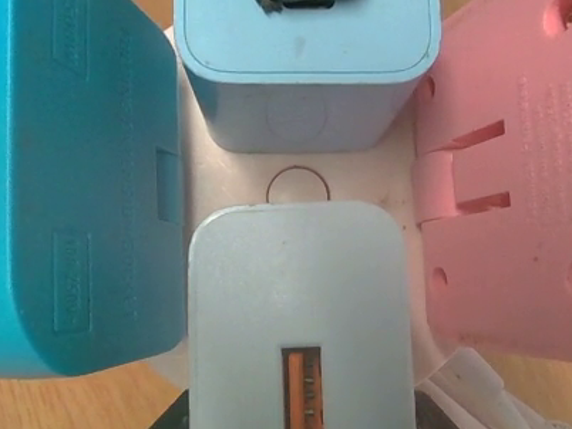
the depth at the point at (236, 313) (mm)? I'd estimate 80 millimetres.
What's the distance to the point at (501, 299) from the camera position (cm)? It's roughly 9.4 centimetres from the lens.
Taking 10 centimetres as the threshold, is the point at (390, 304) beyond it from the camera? No.
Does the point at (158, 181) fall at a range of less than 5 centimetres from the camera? No.
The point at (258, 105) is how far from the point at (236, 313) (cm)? Approximately 3.6 centimetres.
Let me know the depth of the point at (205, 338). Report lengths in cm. Its depth is about 7.9 centimetres.
